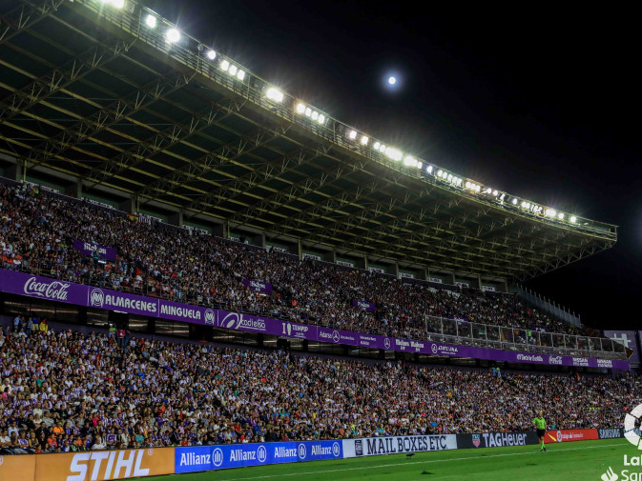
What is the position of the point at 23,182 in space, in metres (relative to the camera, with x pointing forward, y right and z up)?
(35.49, -16.78, 3.28)

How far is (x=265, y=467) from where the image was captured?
27310 millimetres

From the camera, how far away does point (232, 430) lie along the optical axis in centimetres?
2999

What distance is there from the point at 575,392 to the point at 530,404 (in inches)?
325

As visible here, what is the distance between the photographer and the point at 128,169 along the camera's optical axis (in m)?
38.3

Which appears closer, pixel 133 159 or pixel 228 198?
pixel 133 159

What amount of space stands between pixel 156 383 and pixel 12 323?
7.14 m

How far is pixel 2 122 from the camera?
1216 inches

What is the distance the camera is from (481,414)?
47.7 meters

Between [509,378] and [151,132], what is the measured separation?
3926 cm

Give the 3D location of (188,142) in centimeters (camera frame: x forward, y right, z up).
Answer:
(3628, -760, 563)

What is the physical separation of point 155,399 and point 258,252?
20.9m

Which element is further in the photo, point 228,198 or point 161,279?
point 228,198

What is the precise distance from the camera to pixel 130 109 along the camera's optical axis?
3156 centimetres

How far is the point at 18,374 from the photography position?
80.0 ft

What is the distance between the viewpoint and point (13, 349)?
2564 centimetres

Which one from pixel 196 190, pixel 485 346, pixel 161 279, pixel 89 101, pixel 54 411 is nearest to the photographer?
pixel 54 411

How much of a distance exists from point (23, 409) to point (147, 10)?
17.2 meters

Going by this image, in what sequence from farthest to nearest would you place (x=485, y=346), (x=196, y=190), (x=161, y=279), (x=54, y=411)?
(x=485, y=346) → (x=196, y=190) → (x=161, y=279) → (x=54, y=411)

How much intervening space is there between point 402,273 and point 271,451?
122 ft

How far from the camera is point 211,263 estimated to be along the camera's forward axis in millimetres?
42420

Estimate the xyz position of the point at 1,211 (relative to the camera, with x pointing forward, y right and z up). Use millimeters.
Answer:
(30760, -15618, 1400)
